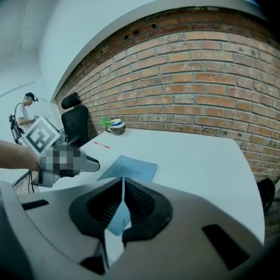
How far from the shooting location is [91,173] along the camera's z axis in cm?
25.8

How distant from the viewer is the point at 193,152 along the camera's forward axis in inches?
11.68

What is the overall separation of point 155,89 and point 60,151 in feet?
1.798

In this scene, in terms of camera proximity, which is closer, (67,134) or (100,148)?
(100,148)

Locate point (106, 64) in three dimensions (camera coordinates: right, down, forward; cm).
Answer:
(-24.1, -59.9, 47.8)

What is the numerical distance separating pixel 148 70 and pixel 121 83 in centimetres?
22.8

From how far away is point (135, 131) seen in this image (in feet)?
1.735

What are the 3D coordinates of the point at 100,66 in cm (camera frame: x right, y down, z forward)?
(-30.2, -62.3, 50.0)

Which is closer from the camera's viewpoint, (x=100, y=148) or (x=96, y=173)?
(x=96, y=173)

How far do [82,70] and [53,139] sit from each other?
976mm

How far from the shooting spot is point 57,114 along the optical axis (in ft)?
4.842

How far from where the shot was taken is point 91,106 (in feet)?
2.631

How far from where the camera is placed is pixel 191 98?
411 mm

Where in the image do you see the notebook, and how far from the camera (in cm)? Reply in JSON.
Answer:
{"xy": [132, 169], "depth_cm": 25.9}

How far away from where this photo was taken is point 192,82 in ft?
1.194

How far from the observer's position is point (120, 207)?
159mm

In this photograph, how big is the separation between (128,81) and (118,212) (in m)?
0.672

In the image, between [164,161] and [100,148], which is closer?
[164,161]
